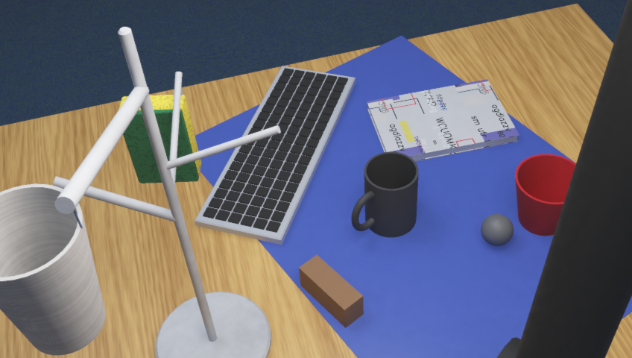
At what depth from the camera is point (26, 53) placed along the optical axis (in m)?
2.551

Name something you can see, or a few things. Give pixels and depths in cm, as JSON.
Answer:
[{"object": "ball", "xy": [497, 230], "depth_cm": 101.3}, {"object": "block", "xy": [331, 291], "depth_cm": 96.0}, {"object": "keyboard", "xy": [279, 161], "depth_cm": 115.5}, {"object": "book", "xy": [442, 121], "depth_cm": 119.9}]

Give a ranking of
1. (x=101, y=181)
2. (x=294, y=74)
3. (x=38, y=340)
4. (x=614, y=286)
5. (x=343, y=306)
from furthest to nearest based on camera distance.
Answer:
(x=294, y=74)
(x=101, y=181)
(x=343, y=306)
(x=38, y=340)
(x=614, y=286)

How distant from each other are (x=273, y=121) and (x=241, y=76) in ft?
0.500

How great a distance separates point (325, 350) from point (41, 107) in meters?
1.694

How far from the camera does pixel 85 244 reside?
1.770 ft

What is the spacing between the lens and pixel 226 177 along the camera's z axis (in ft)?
3.736

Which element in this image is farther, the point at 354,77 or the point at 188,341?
the point at 354,77

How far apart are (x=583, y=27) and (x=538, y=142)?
0.313m

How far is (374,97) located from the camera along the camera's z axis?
1268 millimetres

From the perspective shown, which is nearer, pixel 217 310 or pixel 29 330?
pixel 29 330

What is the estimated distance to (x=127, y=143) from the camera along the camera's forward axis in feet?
2.717

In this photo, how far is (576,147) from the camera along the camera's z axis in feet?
3.817

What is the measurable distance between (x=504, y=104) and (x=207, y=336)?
0.605m

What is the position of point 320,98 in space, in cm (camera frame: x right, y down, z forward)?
(0.8, -12.8, 124.7)

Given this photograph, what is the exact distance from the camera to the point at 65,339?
0.572m

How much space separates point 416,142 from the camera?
1.171 meters

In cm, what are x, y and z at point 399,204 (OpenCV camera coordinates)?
(11.0, 3.4, 101.7)
